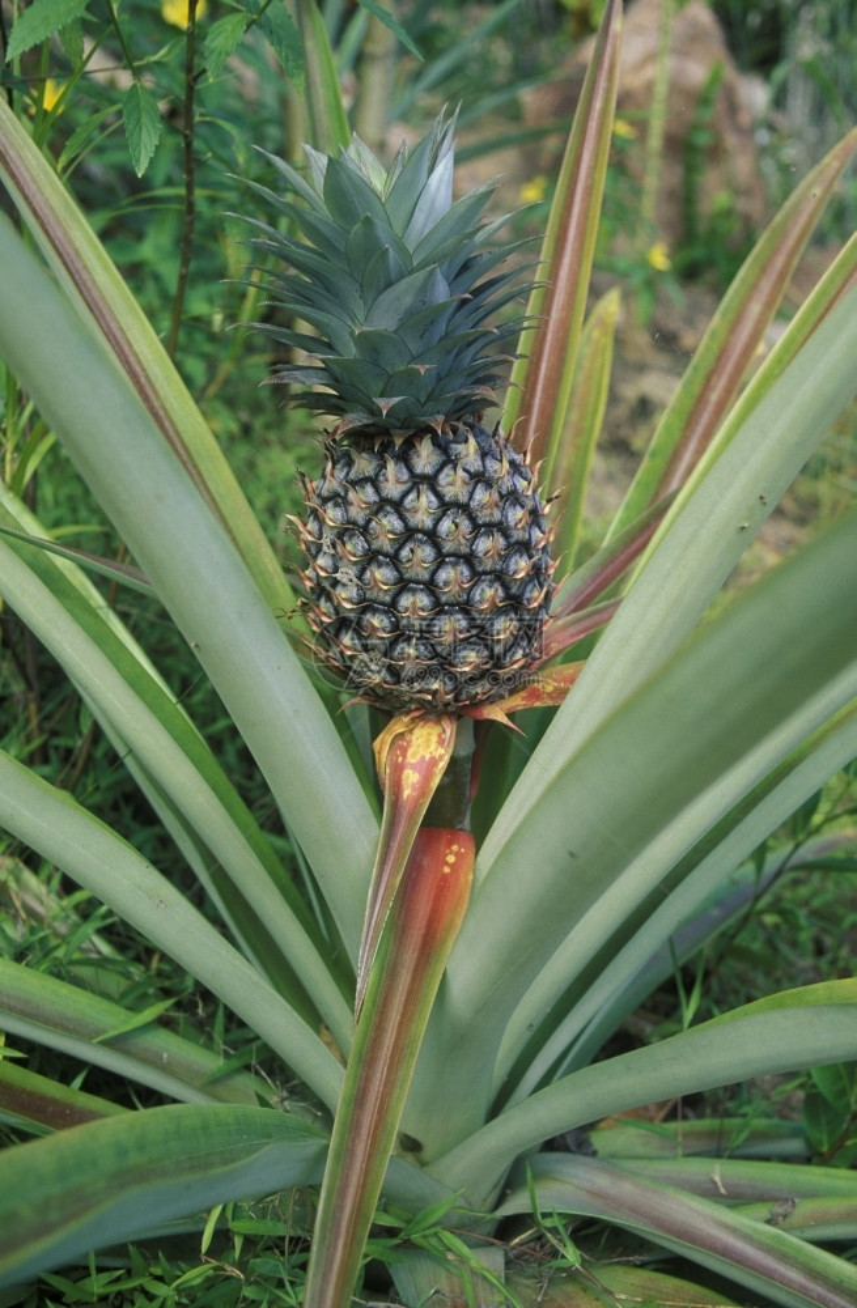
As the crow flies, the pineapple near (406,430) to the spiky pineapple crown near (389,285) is 6.9 cm.
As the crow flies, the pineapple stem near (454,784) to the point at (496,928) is 12.9 cm.
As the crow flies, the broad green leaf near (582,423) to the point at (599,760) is 43.9 cm.
